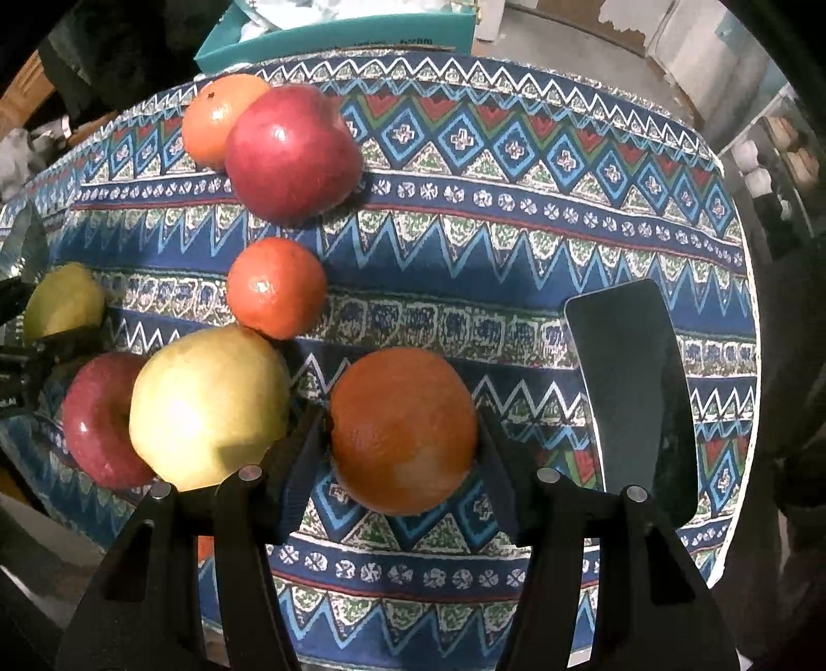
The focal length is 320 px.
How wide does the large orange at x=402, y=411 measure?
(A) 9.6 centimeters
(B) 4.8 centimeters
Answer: B
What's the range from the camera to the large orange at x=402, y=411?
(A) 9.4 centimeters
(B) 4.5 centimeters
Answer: A
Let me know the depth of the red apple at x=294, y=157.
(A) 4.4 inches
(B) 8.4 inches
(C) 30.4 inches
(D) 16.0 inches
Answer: A
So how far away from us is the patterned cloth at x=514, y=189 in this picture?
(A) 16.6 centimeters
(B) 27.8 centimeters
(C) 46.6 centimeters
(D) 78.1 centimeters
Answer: A
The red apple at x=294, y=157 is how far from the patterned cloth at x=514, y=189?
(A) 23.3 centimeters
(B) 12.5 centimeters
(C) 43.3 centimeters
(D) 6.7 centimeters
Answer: B
